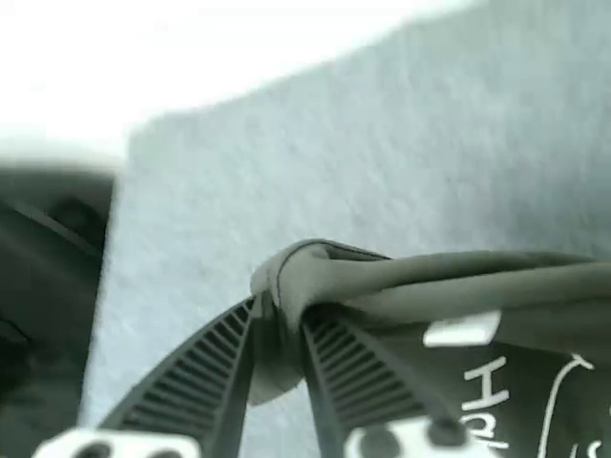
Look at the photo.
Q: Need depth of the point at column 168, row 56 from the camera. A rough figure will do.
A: about 18 in
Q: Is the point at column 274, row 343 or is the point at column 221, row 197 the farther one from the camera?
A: the point at column 221, row 197
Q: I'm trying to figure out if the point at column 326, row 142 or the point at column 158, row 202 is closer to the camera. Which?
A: the point at column 326, row 142
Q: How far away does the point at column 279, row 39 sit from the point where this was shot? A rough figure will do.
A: about 17 in
